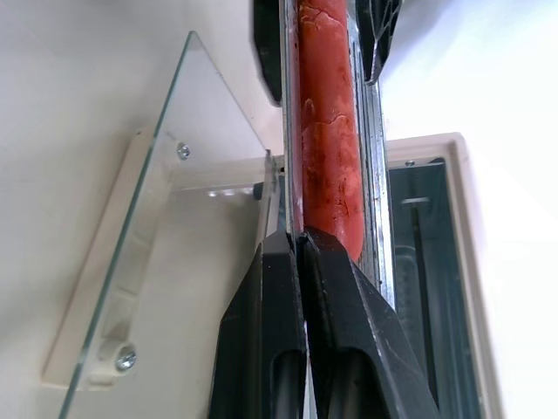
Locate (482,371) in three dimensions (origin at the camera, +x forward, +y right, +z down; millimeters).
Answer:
(205, 125, 98)

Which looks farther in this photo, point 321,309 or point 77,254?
point 77,254

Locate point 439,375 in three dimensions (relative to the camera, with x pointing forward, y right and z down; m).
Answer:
(0.229, 0.111, 0.112)

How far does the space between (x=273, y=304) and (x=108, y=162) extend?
0.176 m

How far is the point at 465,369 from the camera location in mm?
214

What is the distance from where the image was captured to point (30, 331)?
0.151m

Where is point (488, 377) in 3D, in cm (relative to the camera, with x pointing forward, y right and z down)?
(20.1, 12.6, 9.9)

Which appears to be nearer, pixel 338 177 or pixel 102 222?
pixel 338 177

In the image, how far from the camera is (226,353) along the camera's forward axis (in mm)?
60

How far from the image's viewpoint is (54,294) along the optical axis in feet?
0.533

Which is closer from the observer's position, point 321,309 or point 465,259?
point 321,309

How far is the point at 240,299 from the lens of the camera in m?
0.068

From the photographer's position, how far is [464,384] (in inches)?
8.38

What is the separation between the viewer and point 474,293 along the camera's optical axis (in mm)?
219

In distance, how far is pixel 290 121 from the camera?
10.7 centimetres

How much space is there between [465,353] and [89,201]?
9.61 inches

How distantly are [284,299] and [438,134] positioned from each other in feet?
0.853

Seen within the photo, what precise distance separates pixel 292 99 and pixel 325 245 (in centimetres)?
5.0

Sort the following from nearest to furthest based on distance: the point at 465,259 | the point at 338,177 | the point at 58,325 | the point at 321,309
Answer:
the point at 321,309
the point at 338,177
the point at 58,325
the point at 465,259

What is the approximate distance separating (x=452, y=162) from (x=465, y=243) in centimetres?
6.3

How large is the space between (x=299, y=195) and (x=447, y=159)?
0.206 meters

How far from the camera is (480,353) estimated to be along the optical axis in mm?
208

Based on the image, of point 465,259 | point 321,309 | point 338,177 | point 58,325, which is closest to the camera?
point 321,309
